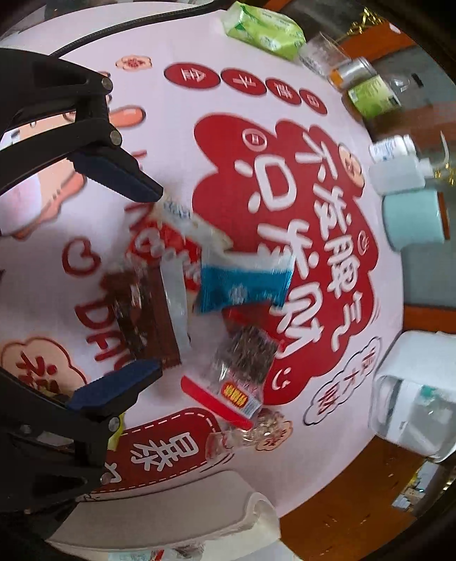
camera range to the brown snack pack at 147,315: 13.8 cm
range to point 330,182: 23.1 cm
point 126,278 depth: 13.2 cm
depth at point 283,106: 20.1 cm
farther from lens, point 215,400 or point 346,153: Point 346,153
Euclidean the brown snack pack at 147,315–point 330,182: 25.9 cm
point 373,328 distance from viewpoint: 28.9 cm
